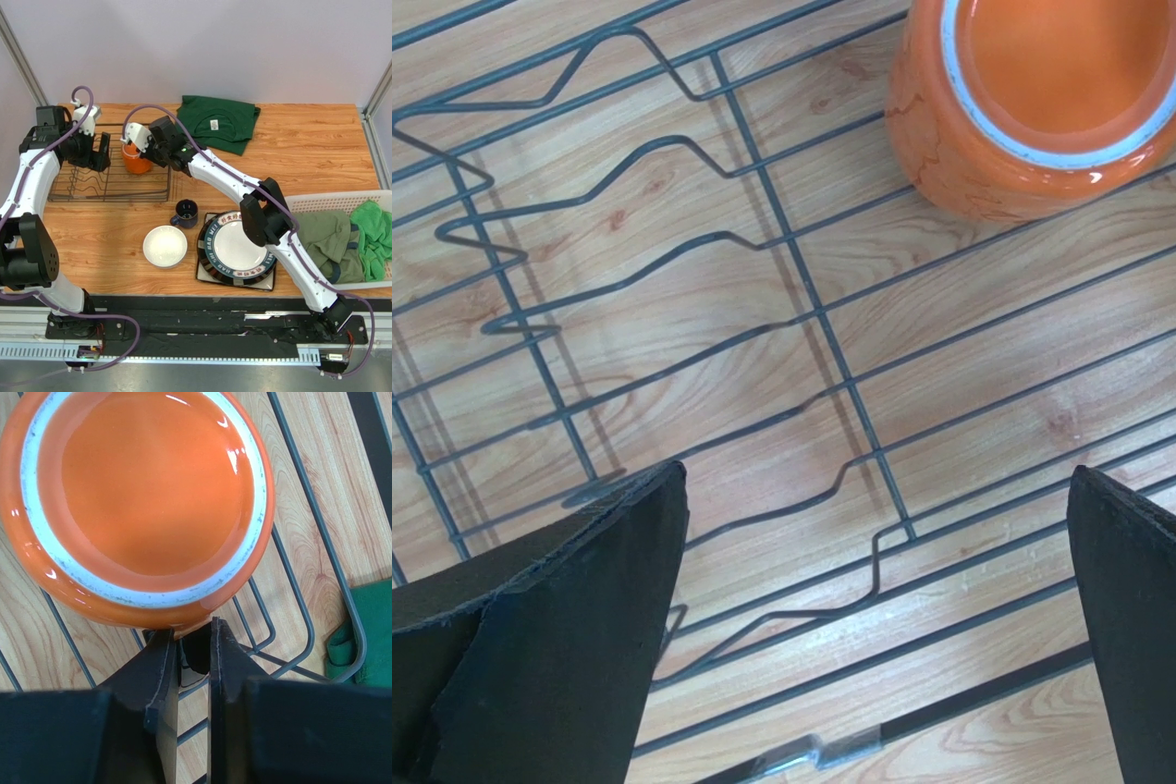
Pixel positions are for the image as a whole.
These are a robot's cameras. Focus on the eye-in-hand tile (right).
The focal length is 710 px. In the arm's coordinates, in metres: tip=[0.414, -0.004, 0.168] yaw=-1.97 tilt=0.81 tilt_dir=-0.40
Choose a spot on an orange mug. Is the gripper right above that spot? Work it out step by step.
Orange mug: at (1050, 98)
Spot straight below the gripper: (878, 419)
Offset right in the image: about 0.046 m
Offset up in the image: about 0.097 m
Image right, in the arm's axes = (cos(yaw), sin(yaw)) = (cos(-1.97), sin(-1.97)) = (-0.389, -0.921)
Image up, in the arm's axes = (-sin(yaw), cos(yaw)) = (0.921, -0.389)
Move = offset right * image right + offset up * image up = 0.046 * (-0.389, -0.921) + 0.097 * (0.921, -0.389) = (0.071, -0.080) m
Goal = tip + move = (0.414, -0.004) + (0.071, -0.080) = (0.485, -0.084) m
Length of the move = sqrt(0.071^2 + (-0.080)^2) = 0.107 m
Lined up (within 0.02 m)? 0.107 >= 0.02, so no
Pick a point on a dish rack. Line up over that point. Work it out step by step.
Dish rack: at (829, 327)
Spot straight below the gripper: (878, 419)
Offset right in the image: about -0.022 m
Offset up in the image: about 0.039 m
Image right, in the arm's axes = (cos(yaw), sin(yaw)) = (cos(-1.97), sin(-1.97)) = (-0.389, -0.921)
Image up, in the arm's axes = (-sin(yaw), cos(yaw)) = (0.921, -0.389)
Move = offset right * image right + offset up * image up = -0.022 * (-0.389, -0.921) + 0.039 * (0.921, -0.389) = (0.044, 0.005) m
Goal = tip + move = (0.414, -0.004) + (0.044, 0.005) = (0.458, 0.001) m
Length of the move = sqrt(0.044^2 + 0.005^2) = 0.044 m
Lined up before moving (within 0.02 m)? 0.044 >= 0.02, so no
